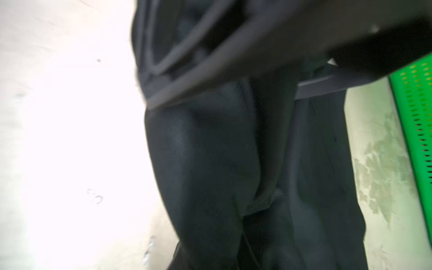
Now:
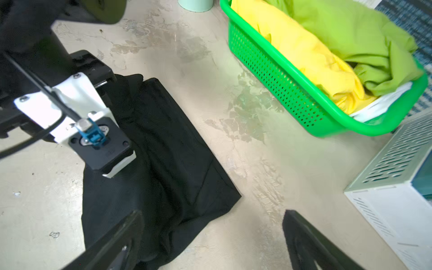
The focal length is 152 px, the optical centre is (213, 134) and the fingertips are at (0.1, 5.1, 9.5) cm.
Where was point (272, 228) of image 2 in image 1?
out of view
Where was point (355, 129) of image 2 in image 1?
out of view
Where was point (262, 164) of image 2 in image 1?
[380, 257]
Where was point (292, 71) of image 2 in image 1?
out of view
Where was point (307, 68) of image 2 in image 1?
out of view
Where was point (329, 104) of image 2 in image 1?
out of view
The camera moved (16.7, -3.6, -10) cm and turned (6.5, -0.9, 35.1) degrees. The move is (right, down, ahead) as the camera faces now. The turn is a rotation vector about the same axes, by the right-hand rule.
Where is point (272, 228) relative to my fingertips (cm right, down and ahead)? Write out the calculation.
Match in image 1: out of view, so can't triangulate
Estimated depth ≈ 23.0 cm
Right of the camera ≈ 9.0 cm
Down from the camera ≈ 13.4 cm
Offset = (right, down, depth) - fingertips = (9.0, 13.4, 23.0) - (0.1, 5.1, 9.5) = (8.9, 8.3, 13.5) cm
Between the fingers? no
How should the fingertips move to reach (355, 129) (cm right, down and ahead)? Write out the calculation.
Match in image 1: out of view, so can't triangulate
Estimated depth ≈ 21.0 cm
Right of the camera ≈ 19.7 cm
Down from the camera ≈ -0.5 cm
Offset = (right, down, depth) - fingertips = (19.7, -0.5, 21.0) - (0.1, 5.1, 9.5) = (19.6, -5.6, 11.5) cm
Between the fingers? no
